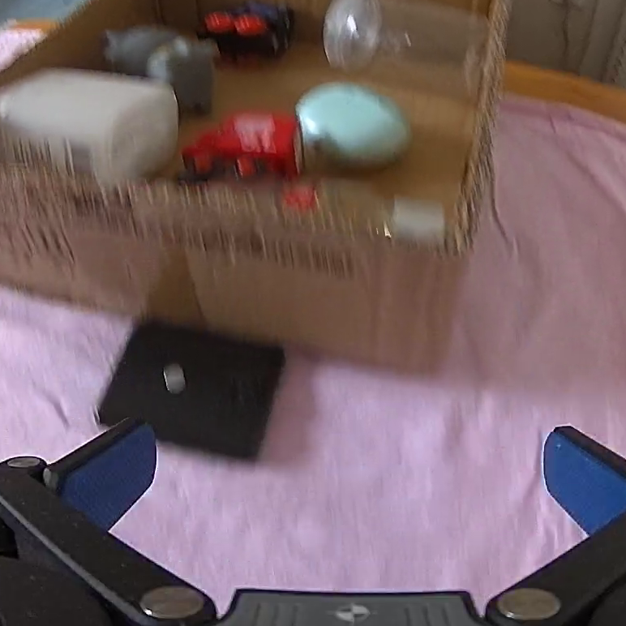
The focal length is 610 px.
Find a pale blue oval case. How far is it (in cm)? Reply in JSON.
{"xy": [353, 127], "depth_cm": 27.9}
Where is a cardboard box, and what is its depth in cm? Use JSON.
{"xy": [243, 259], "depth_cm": 20.4}
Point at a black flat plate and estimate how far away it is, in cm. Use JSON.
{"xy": [195, 389], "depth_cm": 22.4}
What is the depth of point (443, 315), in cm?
20.3
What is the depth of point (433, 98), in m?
0.346
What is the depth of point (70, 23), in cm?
30.7
